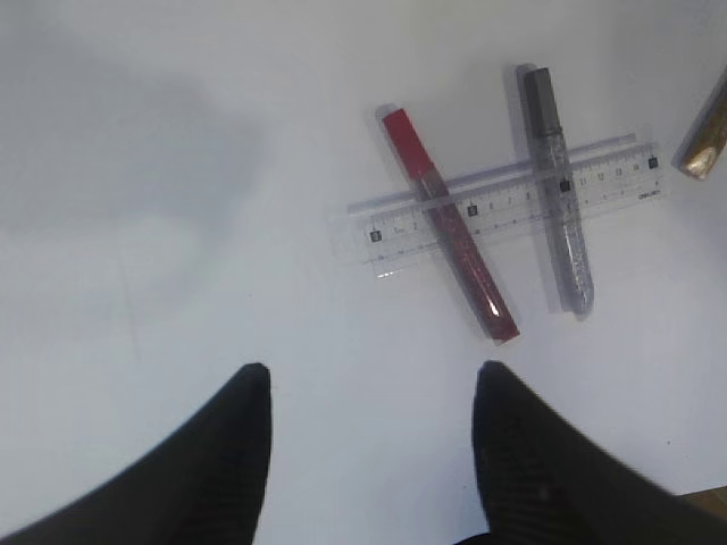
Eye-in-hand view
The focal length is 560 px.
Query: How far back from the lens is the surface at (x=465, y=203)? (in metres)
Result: The z-distance from the camera to the surface at (x=465, y=203) is 0.278 metres.
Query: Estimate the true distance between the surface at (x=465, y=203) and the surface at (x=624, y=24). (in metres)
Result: From the surface at (x=465, y=203) to the surface at (x=624, y=24) it is 0.126 metres.
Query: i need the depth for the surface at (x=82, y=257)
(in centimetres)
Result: In this image, the depth of the surface at (x=82, y=257) is roughly 25.3 centimetres.
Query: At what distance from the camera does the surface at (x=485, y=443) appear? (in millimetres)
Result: The camera sees the surface at (x=485, y=443) at a depth of 110 millimetres.
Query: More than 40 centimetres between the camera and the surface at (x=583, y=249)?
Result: no
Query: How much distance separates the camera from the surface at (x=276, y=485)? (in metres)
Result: The distance between the lens and the surface at (x=276, y=485) is 0.277 metres.
